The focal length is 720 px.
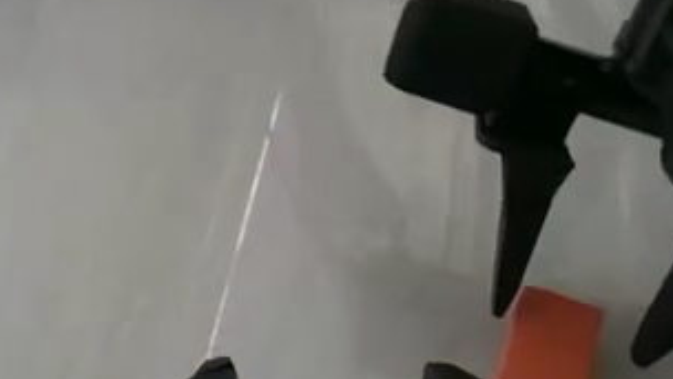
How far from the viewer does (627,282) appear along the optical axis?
29.5 cm

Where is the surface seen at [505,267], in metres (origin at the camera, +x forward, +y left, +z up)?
(0.250, -0.057, -0.027)

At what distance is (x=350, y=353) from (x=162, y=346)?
73 mm

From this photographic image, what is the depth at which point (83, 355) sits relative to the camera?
0.265m

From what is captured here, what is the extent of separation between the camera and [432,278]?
0.961 ft

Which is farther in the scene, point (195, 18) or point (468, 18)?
point (195, 18)

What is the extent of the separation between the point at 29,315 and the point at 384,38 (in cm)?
21.9

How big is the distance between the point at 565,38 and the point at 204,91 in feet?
0.600

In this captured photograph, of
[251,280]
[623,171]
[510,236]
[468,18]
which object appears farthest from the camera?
[623,171]

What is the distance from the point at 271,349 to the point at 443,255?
8.2 cm

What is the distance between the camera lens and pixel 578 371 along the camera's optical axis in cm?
25.3

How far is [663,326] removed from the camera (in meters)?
0.253

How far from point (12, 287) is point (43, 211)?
0.039 metres

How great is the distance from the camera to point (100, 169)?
12.70 inches

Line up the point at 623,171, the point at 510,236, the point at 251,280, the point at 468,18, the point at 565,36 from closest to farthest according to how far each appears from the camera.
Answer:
the point at 468,18 → the point at 510,236 → the point at 251,280 → the point at 623,171 → the point at 565,36

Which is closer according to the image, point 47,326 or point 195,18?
point 47,326

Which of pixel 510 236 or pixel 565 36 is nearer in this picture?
pixel 510 236

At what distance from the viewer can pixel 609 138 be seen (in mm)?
342

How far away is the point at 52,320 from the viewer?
0.899ft

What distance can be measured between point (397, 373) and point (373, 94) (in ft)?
0.472

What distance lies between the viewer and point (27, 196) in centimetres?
31.1

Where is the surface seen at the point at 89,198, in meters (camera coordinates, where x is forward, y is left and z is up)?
(0.312, 0.111, -0.004)

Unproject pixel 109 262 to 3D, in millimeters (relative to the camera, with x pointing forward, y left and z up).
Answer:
(292, 95, -31)
